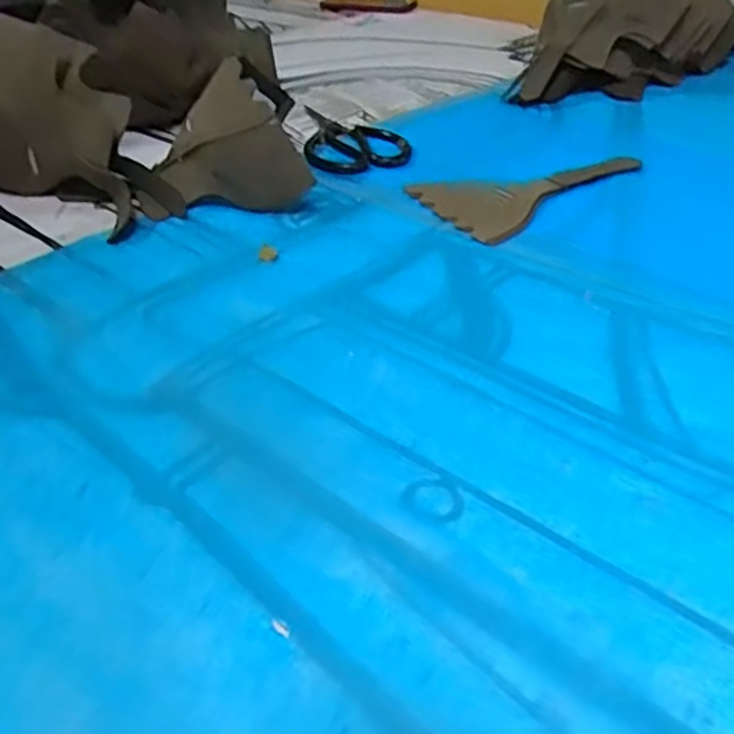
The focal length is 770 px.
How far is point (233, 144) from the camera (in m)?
0.587
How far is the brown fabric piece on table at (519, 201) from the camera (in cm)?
66.2
